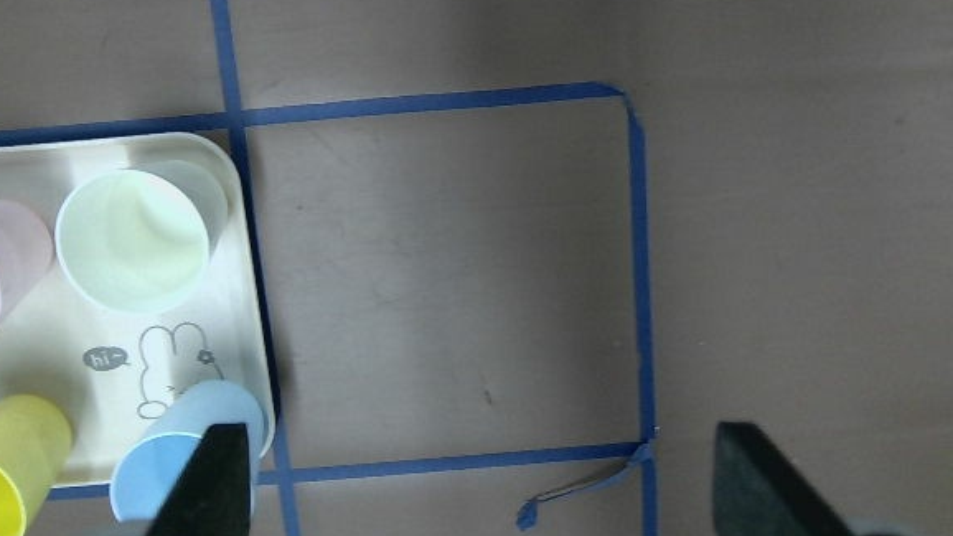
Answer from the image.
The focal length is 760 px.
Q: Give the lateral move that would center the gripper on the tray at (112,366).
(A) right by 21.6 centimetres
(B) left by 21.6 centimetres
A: B
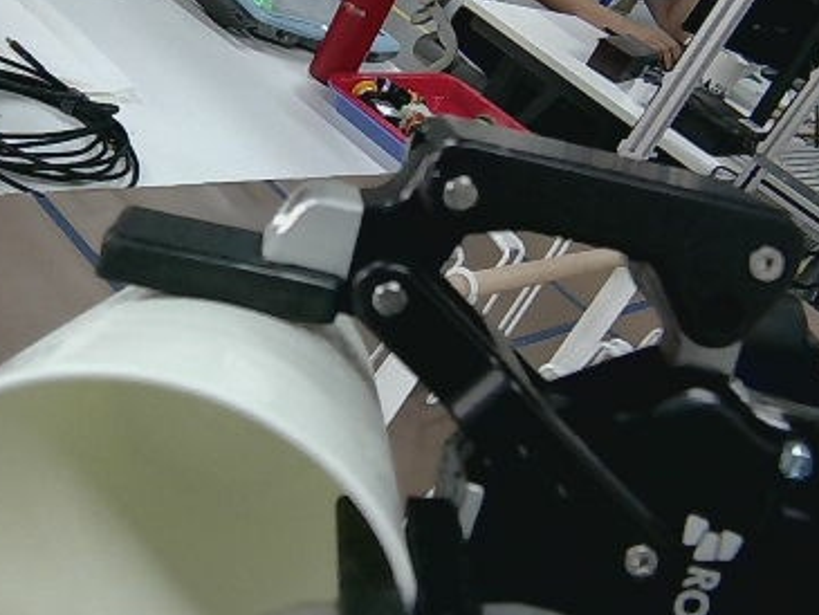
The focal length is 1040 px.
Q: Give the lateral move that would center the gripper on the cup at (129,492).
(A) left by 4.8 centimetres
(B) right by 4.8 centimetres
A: A
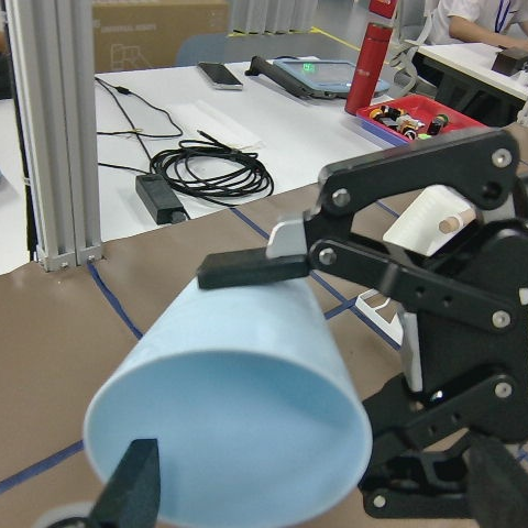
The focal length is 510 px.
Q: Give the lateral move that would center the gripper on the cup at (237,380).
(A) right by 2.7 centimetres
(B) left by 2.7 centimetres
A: B
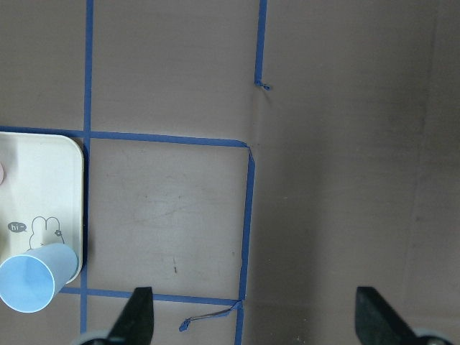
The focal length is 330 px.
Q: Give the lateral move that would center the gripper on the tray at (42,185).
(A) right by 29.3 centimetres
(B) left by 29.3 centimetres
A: B
